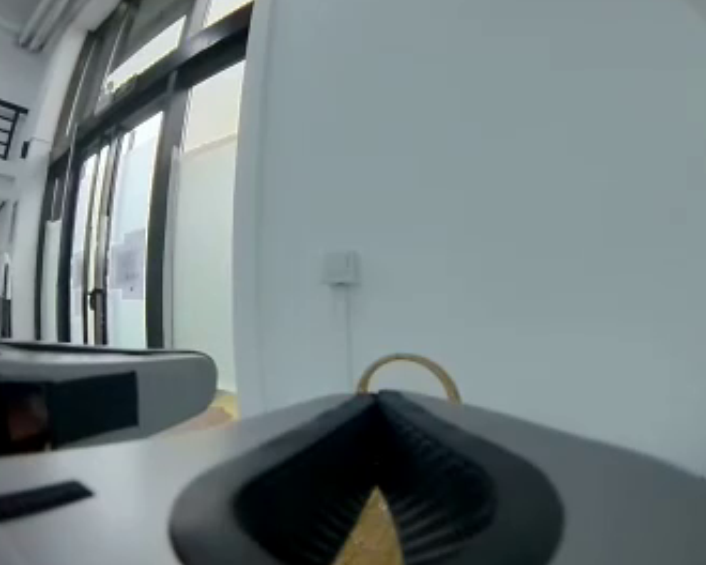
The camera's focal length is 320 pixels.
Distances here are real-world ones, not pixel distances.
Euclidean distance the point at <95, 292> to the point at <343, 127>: 216.2 cm
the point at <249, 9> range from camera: 133.2 cm
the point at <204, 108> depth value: 158.9 cm
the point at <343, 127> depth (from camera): 82.0 cm
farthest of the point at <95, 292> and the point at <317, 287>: the point at <95, 292>
